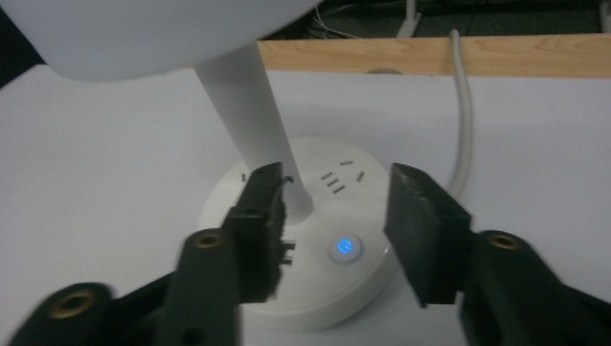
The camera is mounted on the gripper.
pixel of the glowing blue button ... (346, 247)
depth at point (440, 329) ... 5.8 inches
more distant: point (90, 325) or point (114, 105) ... point (114, 105)
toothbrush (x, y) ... not in frame
